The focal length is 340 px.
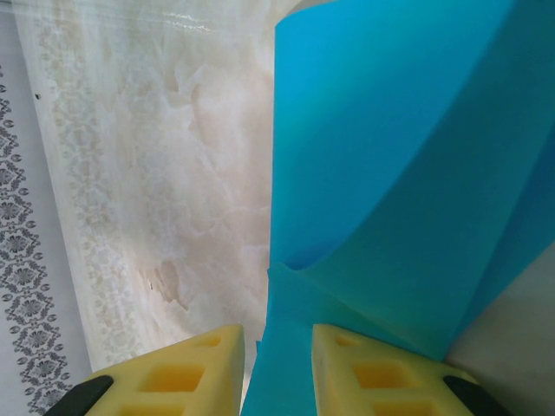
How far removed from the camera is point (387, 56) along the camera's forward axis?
0.214ft

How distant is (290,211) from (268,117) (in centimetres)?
3.1

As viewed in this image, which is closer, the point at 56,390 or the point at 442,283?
the point at 442,283

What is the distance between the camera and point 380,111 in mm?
68

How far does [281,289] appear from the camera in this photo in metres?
0.094

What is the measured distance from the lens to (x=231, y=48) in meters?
0.110

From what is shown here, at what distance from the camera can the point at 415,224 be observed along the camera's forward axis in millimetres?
66

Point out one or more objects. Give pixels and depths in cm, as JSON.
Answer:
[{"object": "paper", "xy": [390, 173], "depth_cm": 6.8}]

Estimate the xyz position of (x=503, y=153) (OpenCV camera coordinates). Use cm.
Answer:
(3.6, -0.9, 5.4)

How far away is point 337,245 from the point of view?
80 millimetres

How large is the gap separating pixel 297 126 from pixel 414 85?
0.104 feet

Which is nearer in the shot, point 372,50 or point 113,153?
point 372,50

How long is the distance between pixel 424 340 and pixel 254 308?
0.070 m

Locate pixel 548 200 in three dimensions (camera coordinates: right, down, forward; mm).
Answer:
(42, -2, 52)

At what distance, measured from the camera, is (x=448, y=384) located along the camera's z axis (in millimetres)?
61

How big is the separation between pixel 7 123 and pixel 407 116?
2.285 feet

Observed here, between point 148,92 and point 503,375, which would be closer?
point 503,375

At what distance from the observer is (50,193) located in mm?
594
